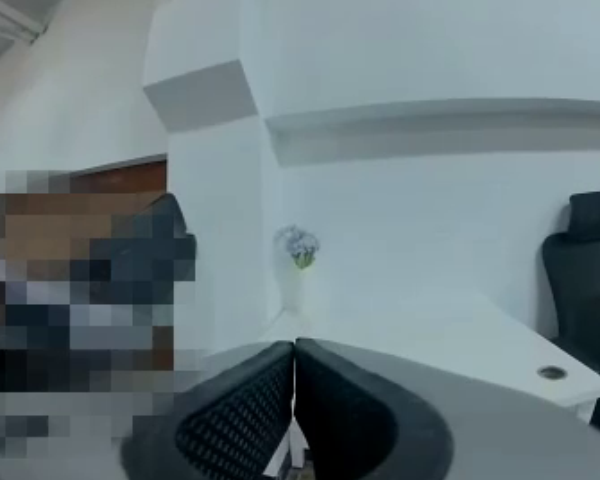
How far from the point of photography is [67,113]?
122.1cm

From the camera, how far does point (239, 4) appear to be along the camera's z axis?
0.706m

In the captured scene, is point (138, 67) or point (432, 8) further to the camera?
point (138, 67)

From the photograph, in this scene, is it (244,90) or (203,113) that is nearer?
(244,90)

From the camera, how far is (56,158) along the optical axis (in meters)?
1.246

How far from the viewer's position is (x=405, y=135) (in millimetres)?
928

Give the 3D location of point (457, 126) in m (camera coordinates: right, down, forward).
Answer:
(0.599, -0.417, 0.876)

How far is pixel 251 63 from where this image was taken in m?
0.794

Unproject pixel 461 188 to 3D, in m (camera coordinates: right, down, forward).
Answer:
(0.592, -0.176, 0.892)

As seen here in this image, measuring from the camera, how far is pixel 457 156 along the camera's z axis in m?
0.886

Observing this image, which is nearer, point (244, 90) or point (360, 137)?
point (244, 90)

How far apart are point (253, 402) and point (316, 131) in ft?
3.436

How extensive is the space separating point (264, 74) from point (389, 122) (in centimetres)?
50.9

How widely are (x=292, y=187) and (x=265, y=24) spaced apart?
67.5 cm

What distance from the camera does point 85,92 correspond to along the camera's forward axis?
46.23 inches

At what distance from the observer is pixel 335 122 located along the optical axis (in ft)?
3.149

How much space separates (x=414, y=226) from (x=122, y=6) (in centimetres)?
200.1

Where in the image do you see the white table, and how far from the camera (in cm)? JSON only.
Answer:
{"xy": [480, 346], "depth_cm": 62.0}
